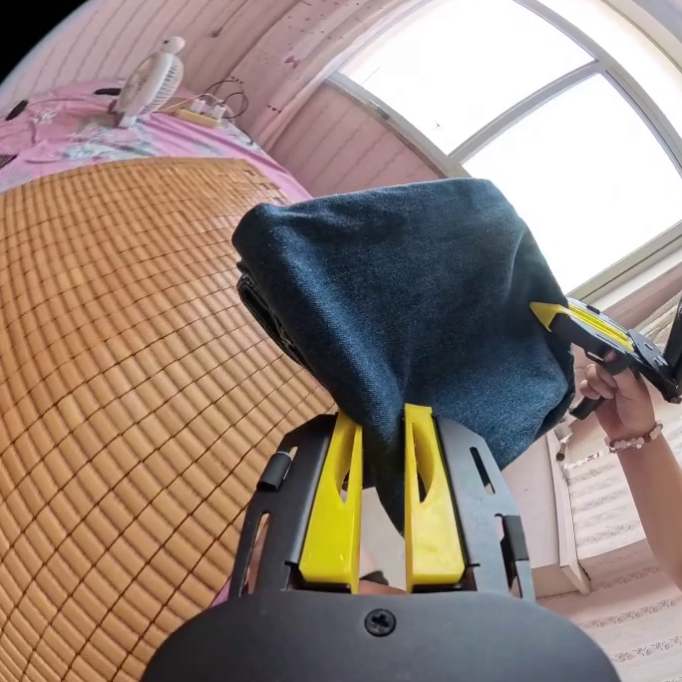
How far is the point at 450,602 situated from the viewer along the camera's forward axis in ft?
0.119

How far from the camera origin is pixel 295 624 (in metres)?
0.036

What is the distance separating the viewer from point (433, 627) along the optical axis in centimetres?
3.2

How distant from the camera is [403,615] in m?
0.036

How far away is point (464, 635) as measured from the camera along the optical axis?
0.029 metres
